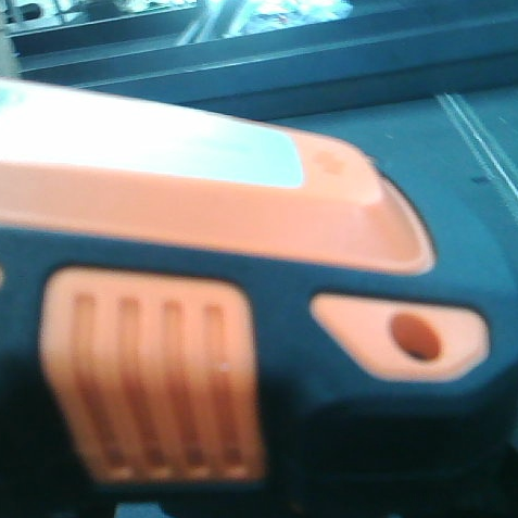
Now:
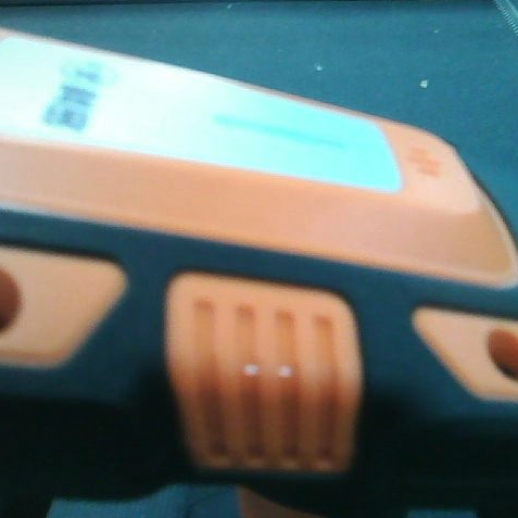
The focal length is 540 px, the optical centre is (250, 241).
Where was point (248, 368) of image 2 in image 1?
moved
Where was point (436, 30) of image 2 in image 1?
[389, 136]
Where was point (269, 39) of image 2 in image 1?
hidden
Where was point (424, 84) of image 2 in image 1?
hidden
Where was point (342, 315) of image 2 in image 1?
moved
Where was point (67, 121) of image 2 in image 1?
moved
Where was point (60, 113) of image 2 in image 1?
moved
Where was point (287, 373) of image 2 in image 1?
moved
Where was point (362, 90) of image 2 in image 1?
hidden
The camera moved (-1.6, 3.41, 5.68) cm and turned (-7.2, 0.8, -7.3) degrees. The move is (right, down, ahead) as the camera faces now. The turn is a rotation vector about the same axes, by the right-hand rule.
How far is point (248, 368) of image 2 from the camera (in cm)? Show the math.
In image 1: it moved, so can't triangulate
Depth by eye: about 5.2 cm
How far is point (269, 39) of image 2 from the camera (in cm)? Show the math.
In image 1: hidden, so can't triangulate
Depth by eye: about 53.9 cm
